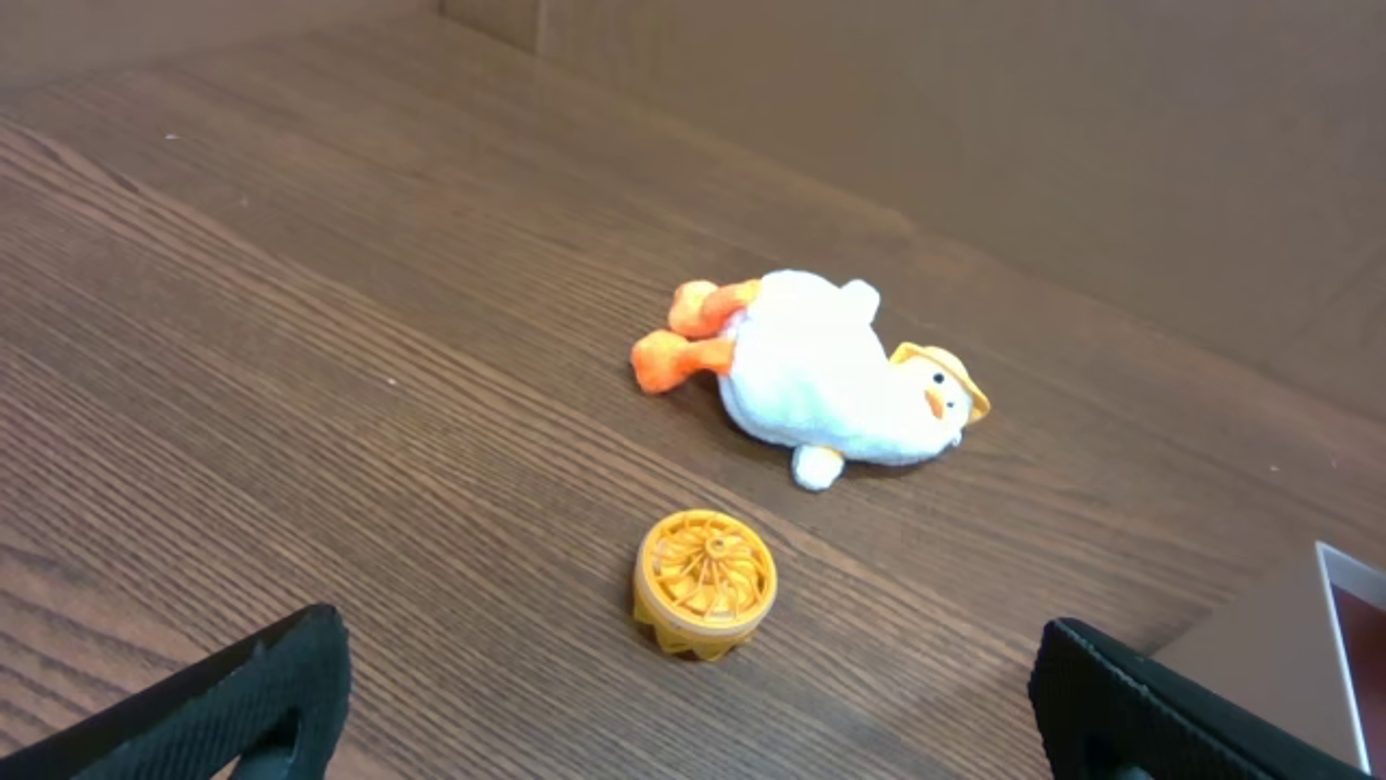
I'd like to know the distance between the white plush duck at <839, 401> and the yellow round toy at <704, 564>. Give it in centimetres.
Answer: 10.2 cm.
In this image, is the yellow round toy at <704, 564> narrower than 3.1 cm? Write 1 for yes and 0 for no.
Answer: 0
Which has the lower depth value, the white plush duck at <839, 401> or the yellow round toy at <704, 564>?
Answer: The yellow round toy.
